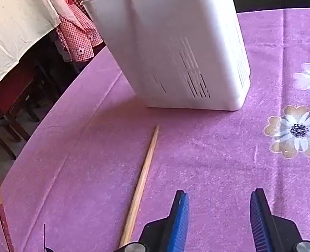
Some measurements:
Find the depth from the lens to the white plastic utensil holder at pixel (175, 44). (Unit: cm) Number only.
23.9
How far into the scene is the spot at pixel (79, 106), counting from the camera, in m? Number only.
0.440
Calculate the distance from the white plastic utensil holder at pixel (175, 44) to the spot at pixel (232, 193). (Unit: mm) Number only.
142
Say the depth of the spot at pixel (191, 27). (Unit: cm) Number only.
21.5
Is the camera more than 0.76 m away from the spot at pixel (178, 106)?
no
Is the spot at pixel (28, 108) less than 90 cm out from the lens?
no
